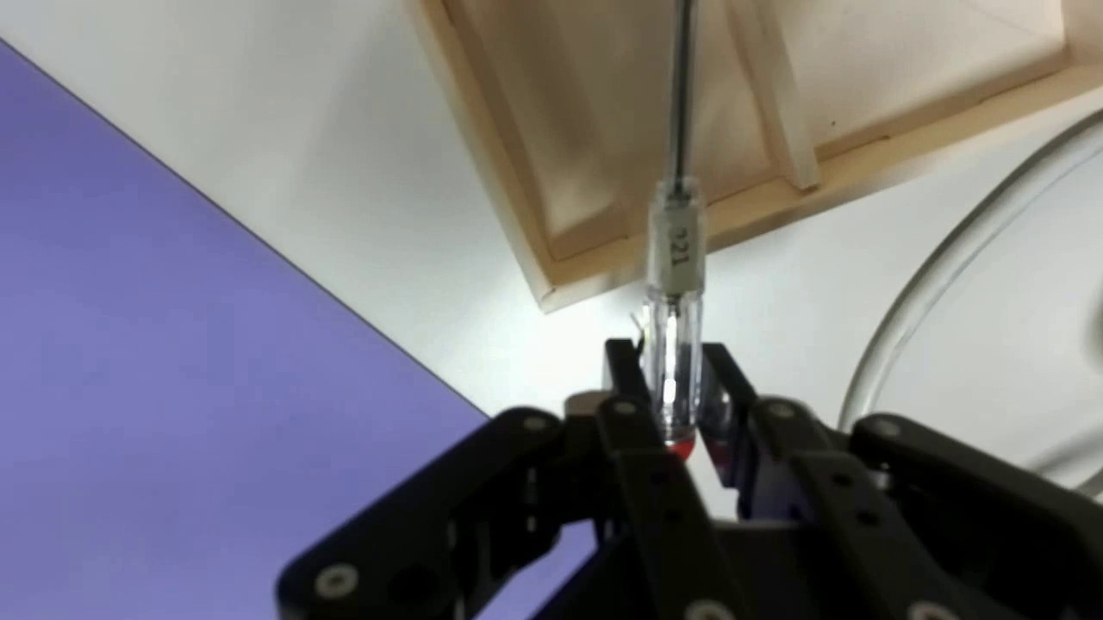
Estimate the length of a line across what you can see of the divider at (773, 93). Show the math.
True size ≈ 1.3 cm
Endpoints: (755, 99), (797, 87)
Apparent size = √((797 - 755)² + (99 - 87)²) = 44 px
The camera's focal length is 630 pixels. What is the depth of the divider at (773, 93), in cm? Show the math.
Distance from the camera = focal length × true size / apparent size = 630 × 1.3 / 44 = 18.6 cm
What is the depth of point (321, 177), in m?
0.214
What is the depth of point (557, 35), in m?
0.194
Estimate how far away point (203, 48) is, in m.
0.201
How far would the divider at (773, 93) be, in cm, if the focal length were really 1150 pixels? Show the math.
Distance from the camera = focal length × true size / apparent size = 1150 × 1.3 / 44 = 34.0 cm
